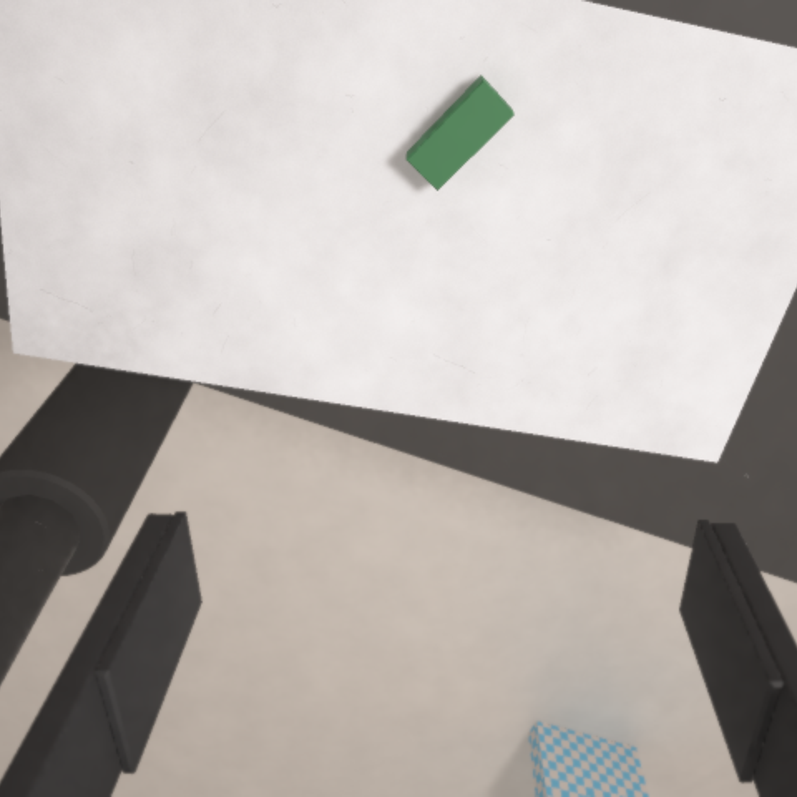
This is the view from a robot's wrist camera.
- fingers to the block how far
In millimetres, please. No need to be exact.
- 300 millimetres
- To center the spot at pixel (454, 2) on the gripper's axis, what sideways and vertical motion is required? In millimetres, please. No need to be exact.
- 3 millimetres right and 76 millimetres up
- How much left-right adjustment before the fingers are lined up with the spot at pixel (683, 530)? In millimetres, please. No need to be exact.
- 164 millimetres right
